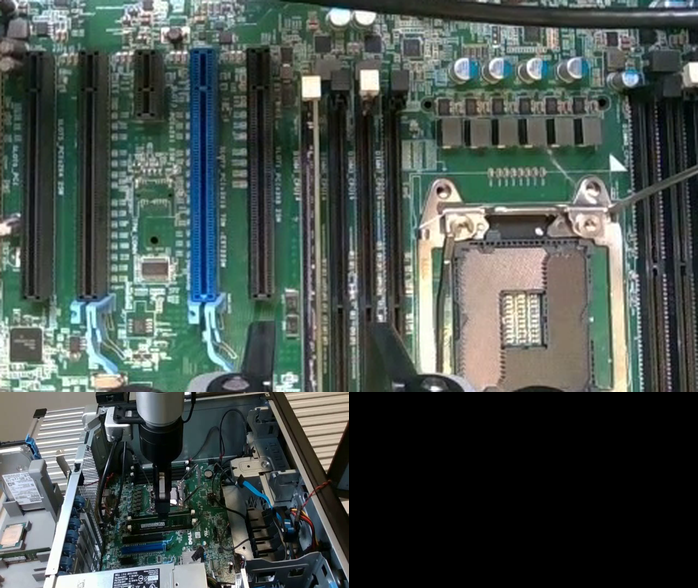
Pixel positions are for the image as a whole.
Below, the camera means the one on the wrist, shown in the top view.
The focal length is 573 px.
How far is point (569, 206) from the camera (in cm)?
21.1
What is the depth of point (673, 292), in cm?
20.9
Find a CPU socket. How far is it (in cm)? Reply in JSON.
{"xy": [521, 301], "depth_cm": 20.8}
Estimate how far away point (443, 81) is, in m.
0.214
